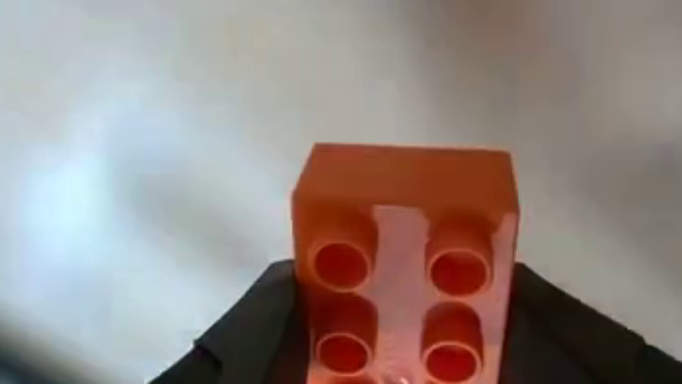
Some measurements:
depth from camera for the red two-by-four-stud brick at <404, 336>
I'd estimate 9.3 cm.
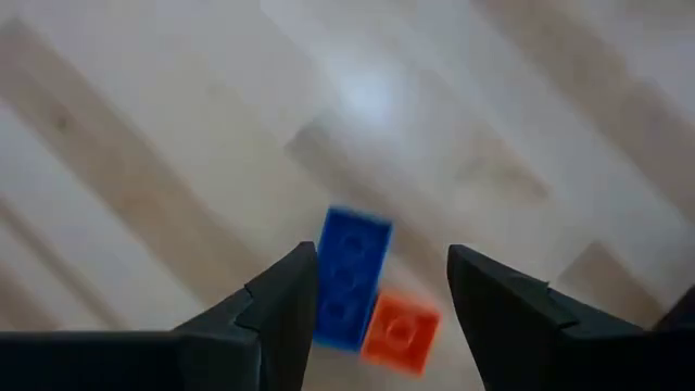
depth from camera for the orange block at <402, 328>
I'd estimate 16.5 cm.
